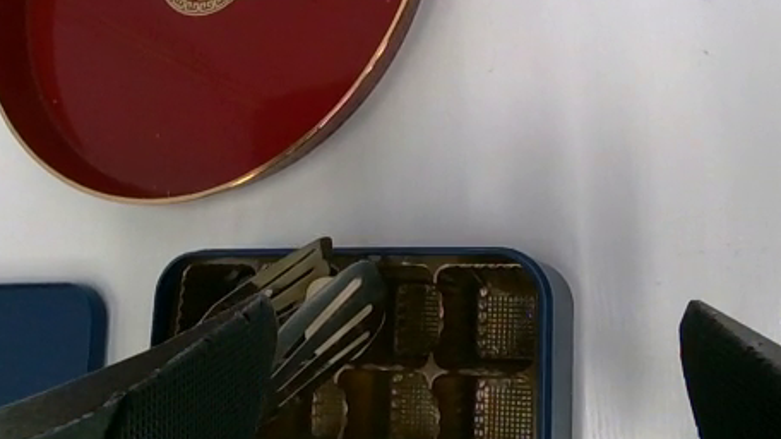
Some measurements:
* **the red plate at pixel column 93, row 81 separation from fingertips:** 367mm.
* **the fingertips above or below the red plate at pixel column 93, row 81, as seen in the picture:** Below.
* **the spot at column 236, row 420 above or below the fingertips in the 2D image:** Below.
